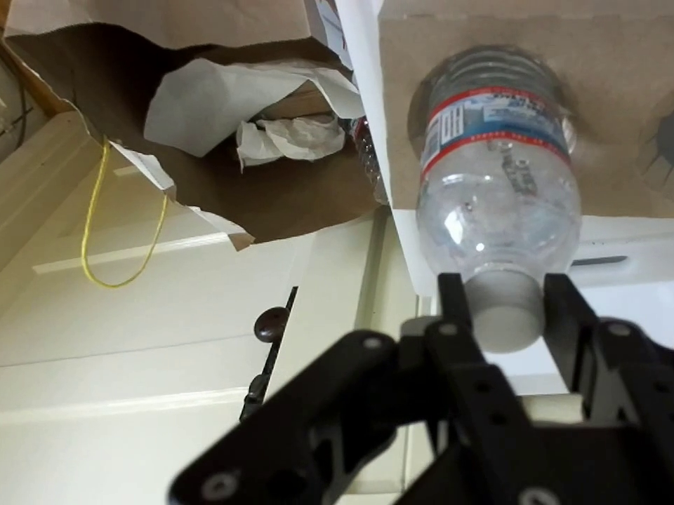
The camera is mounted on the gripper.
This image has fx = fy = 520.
please estimate depth for the bottle at pixel (x=498, y=209)
(A) 17.1 cm (B) 27.0 cm

(A)

What's the minimum gripper opening that fits around the bottle at pixel (x=498, y=209)?
(A) 1.7 cm (B) 5.7 cm (C) 3.8 cm (D) 2.5 cm

(B)

Estimate depth: the brown paper bag at pixel (x=102, y=60).
(A) 46.3 cm (B) 24.0 cm

(A)

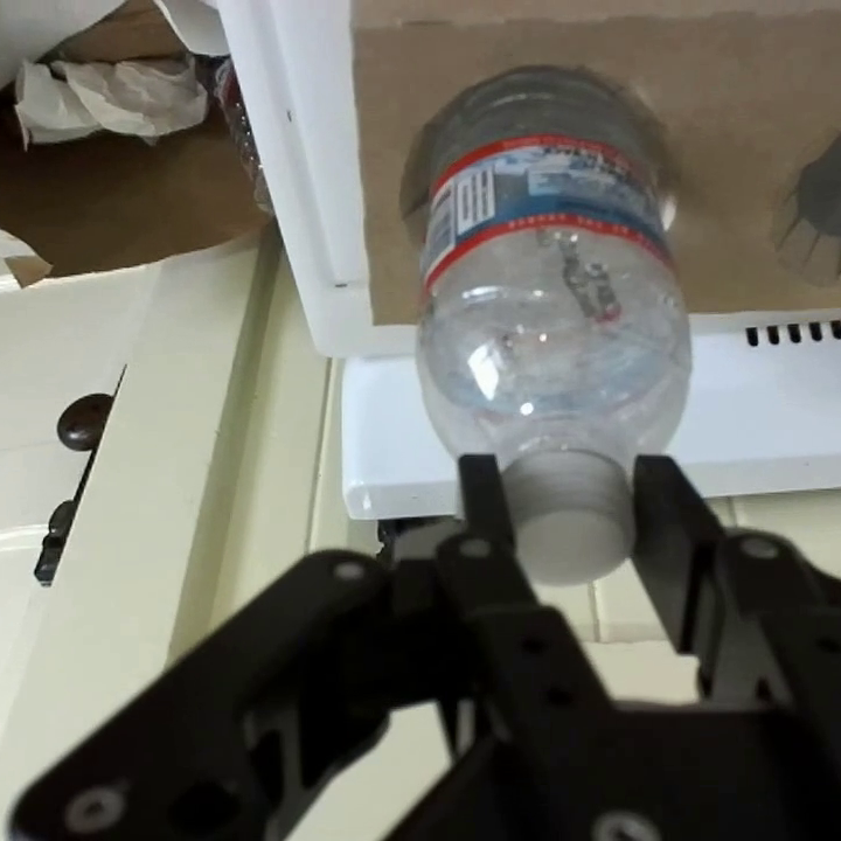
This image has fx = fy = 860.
please estimate depth for the bottle at pixel (x=554, y=328)
(A) 36.9 cm (B) 17.8 cm (C) 8.5 cm

(B)

